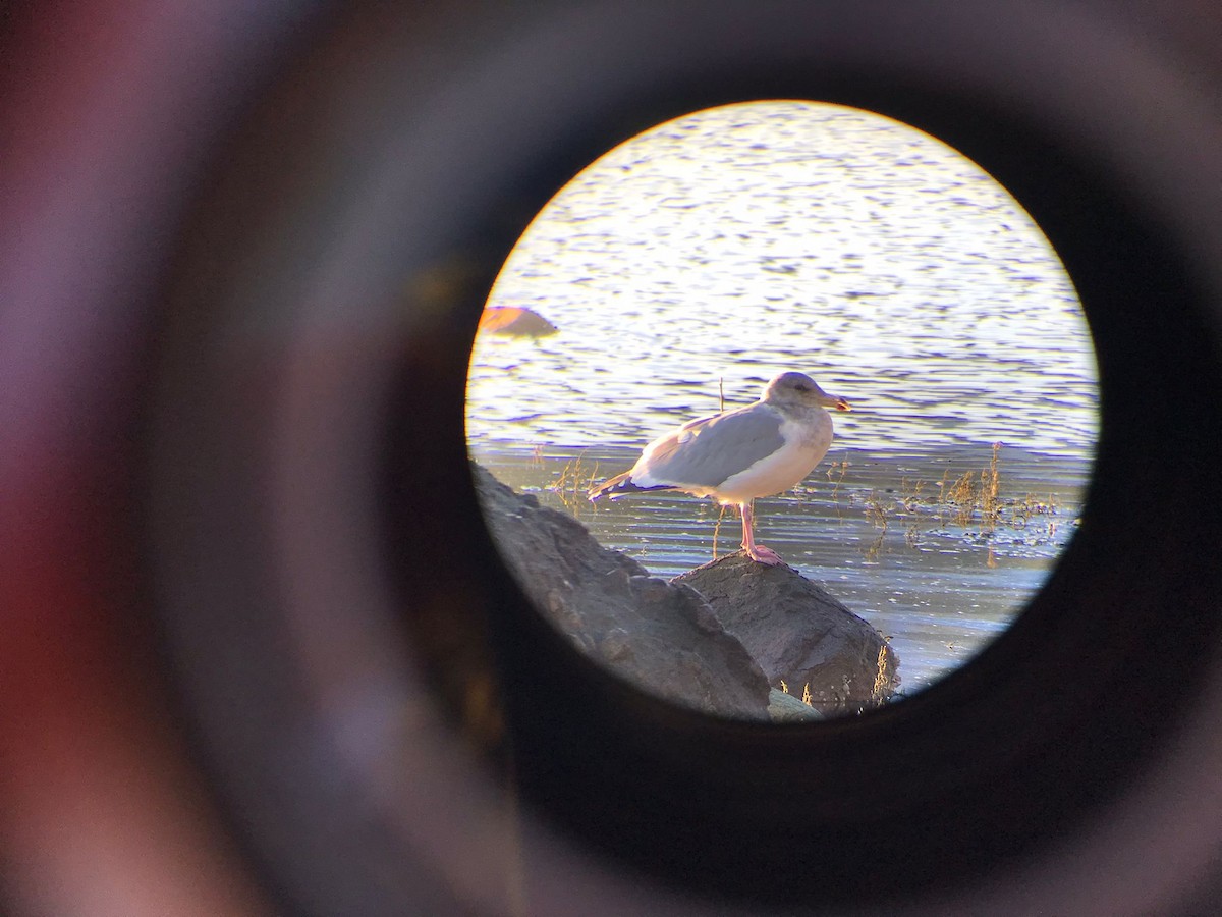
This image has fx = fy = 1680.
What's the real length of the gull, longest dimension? Roughly 58 cm.
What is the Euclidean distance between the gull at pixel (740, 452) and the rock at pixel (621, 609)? ~67 cm
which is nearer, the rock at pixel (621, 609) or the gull The rock, I think.
